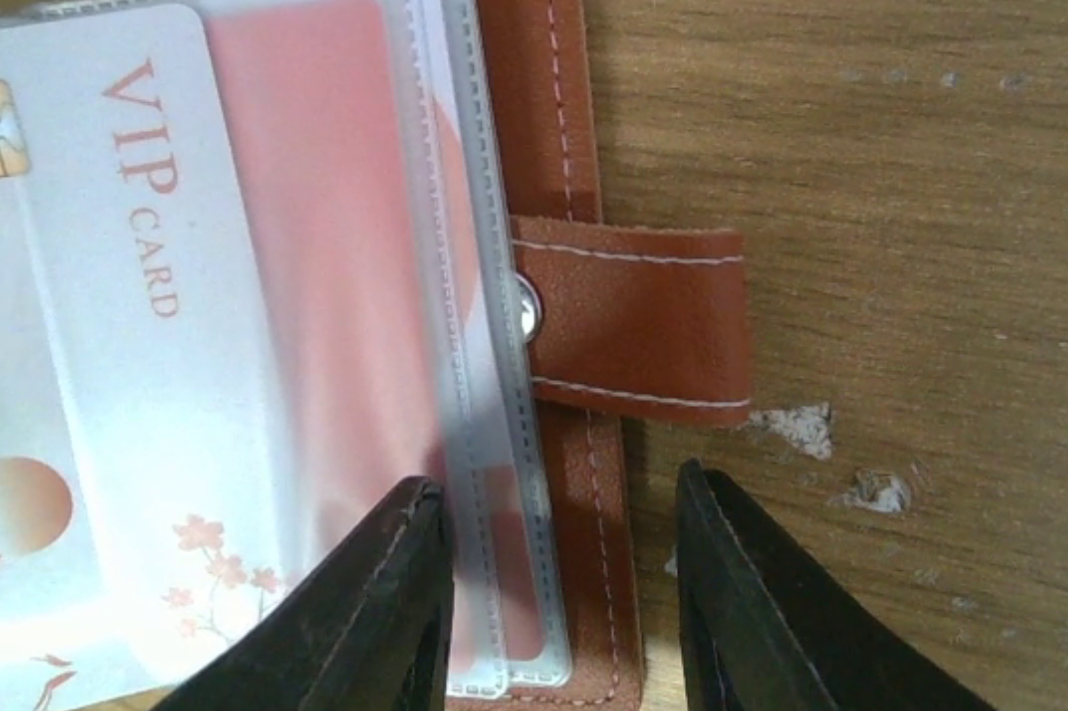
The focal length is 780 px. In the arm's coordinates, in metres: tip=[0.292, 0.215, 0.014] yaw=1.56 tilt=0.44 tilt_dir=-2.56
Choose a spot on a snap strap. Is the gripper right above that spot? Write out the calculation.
Snap strap: at (648, 323)
Where the gripper would land: (565, 518)
Gap right in the image ≈ 0.012 m
Gap up in the image ≈ 0.026 m
Image right, in the arm's axes = (cos(yaw), sin(yaw)) = (cos(1.56), sin(1.56)) = (0.011, 1.000)
Image up, in the arm's axes = (-sin(yaw), cos(yaw)) = (-1.000, 0.011)
Move = gap right × image right + gap up × image up = 0.012 × (0.011, 1.000) + 0.026 × (-1.000, 0.011) = (-0.026, 0.012) m
New position = tip + move = (0.292, 0.215) + (-0.026, 0.012) = (0.266, 0.227) m
Length of the move = √((-0.026)² + 0.012²) = 0.029 m
Lined up (within 0.02 m)? 0.029 ≥ 0.02, so no
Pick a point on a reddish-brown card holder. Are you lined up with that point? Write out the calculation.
Reddish-brown card holder: at (562, 68)
Where the gripper would land: (565, 518)
Gap right in the image ≈ 0.001 m
Gap up in the image ≈ 0.054 m
Image right, in the arm's axes = (cos(yaw), sin(yaw)) = (cos(1.56), sin(1.56)) = (0.011, 1.000)
Image up, in the arm's axes = (-sin(yaw), cos(yaw)) = (-1.000, 0.011)
Move = gap right × image right + gap up × image up = 0.001 × (0.011, 1.000) + 0.054 × (-1.000, 0.011) = (-0.054, 0.002) m
New position = tip + move = (0.292, 0.215) + (-0.054, 0.002) = (0.238, 0.217) m
Length of the move = √((-0.054)² + 0.002²) = 0.054 m
Lined up (within 0.02 m)? 0.054 ≥ 0.02, so no
